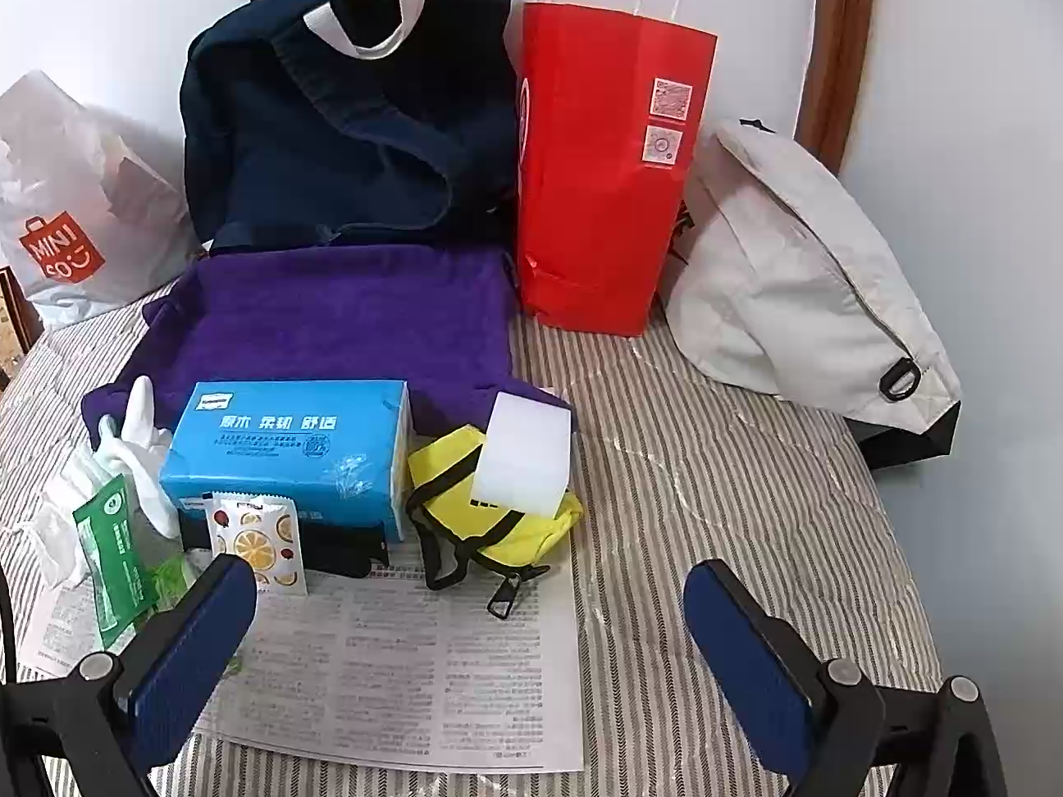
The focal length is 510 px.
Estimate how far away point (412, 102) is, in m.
0.42
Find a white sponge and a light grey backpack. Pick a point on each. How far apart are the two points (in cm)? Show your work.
White sponge: pixel (526, 453), depth: about 28.7 cm
Light grey backpack: pixel (796, 277), depth: about 29.0 cm
Difference across the image: about 22.9 cm
Depth difference = 29.0 - 28.7 = 0.3 cm
Distance = sqrt(difference across the image^2 + depth difference^2) = sqrt(22.9^2 + 0.3^2) = 22.9 cm
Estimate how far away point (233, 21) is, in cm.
31.1
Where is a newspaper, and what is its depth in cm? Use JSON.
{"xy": [410, 669], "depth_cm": 24.9}
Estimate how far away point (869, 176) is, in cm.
42.0
